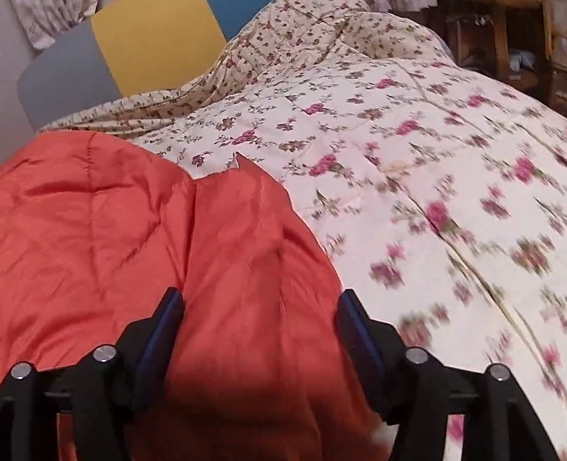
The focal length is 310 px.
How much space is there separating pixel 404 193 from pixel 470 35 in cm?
138.5

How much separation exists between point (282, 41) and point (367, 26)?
11.34 inches

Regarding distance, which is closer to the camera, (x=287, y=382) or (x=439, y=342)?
(x=287, y=382)

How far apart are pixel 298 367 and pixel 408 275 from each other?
0.306 ft

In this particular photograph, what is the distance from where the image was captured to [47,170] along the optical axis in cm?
13.7

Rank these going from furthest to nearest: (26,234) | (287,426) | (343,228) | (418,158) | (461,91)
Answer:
(461,91) → (418,158) → (343,228) → (26,234) → (287,426)

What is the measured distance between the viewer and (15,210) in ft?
0.397

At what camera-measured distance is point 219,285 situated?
0.112 meters

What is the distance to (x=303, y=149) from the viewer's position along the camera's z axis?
0.277 meters

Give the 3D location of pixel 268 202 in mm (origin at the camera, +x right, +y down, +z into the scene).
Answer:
(-7, -13, 143)

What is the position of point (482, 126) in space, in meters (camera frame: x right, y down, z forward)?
(0.187, -0.093, 0.227)

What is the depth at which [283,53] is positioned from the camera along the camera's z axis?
85.0 centimetres

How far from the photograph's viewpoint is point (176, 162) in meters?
0.335

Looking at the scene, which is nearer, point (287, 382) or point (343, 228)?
point (287, 382)

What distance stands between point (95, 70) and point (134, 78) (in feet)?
0.479

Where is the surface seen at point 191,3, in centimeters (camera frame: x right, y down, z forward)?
(-27.8, -72.0, 73.6)

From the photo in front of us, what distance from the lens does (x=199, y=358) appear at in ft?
0.297

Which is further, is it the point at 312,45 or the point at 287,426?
the point at 312,45

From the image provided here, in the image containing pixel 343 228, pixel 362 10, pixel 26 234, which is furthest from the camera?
pixel 362 10

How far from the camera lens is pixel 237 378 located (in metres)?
0.087

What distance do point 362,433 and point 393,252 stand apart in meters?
0.109

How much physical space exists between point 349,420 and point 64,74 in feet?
3.750

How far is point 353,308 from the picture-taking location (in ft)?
0.340
